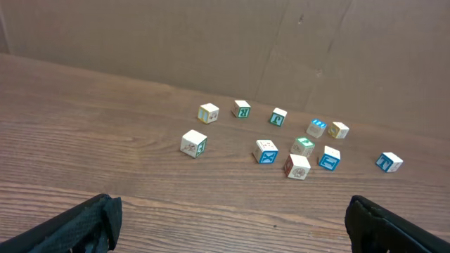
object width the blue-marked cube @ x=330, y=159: 3.1 cm.
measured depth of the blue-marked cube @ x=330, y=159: 42.3 cm.
